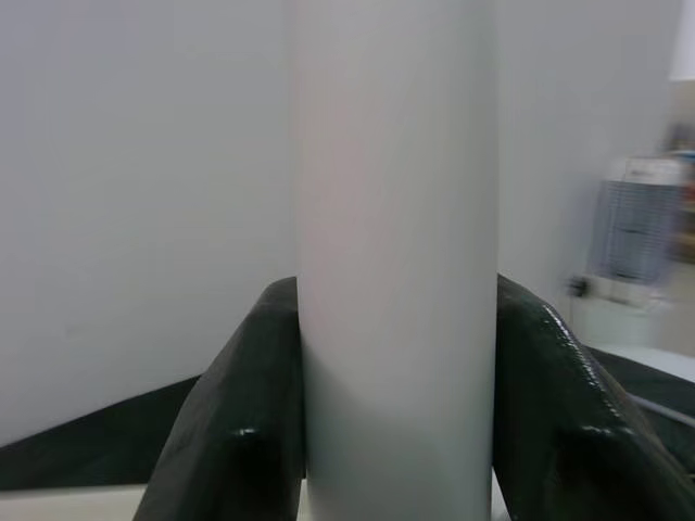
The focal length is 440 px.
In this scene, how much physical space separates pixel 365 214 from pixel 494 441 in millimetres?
42

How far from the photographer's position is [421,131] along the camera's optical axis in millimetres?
61

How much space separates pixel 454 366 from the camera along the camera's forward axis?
6.4cm

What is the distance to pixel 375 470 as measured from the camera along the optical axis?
66 mm

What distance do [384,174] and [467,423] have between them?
1.52 inches

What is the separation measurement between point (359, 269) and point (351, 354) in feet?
0.041

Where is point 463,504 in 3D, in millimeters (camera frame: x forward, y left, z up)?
(66, -16, -36)

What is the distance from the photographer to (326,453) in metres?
0.069

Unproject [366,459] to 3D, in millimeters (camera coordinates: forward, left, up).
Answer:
(66, -2, -30)

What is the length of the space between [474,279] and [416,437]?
0.024 meters

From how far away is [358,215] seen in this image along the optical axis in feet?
0.204

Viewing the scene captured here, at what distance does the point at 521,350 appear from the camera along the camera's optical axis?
0.065 metres

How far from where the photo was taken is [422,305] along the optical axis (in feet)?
0.204

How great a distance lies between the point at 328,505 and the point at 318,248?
4.2 centimetres

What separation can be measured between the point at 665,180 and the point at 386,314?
1.113 m

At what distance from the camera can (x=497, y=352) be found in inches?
2.80

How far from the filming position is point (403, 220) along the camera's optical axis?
61mm

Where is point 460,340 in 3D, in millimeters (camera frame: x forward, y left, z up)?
(64, -16, -12)
